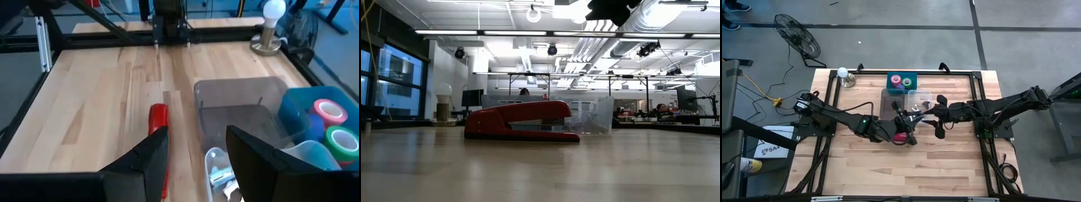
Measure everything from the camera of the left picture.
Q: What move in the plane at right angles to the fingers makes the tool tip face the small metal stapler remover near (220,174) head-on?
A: Right 5.3 centimeters, down 16.9 centimeters
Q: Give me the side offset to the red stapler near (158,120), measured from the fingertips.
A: Left 5.8 centimeters
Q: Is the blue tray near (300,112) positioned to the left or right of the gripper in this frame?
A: Right
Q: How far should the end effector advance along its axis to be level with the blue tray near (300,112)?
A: Around 21.6 centimeters
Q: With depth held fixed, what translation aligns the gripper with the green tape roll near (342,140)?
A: Right 28.3 centimeters, down 12.9 centimeters
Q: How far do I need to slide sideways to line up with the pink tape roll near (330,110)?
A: Right 29.9 centimeters
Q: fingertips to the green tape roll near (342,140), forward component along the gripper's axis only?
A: Around 18.9 centimeters
